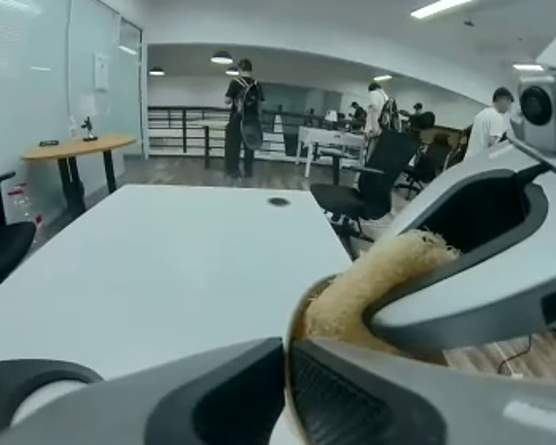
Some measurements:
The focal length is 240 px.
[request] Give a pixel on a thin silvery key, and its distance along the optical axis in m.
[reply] Not in this picture
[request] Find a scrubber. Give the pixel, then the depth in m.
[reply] (383, 276), 0.09 m
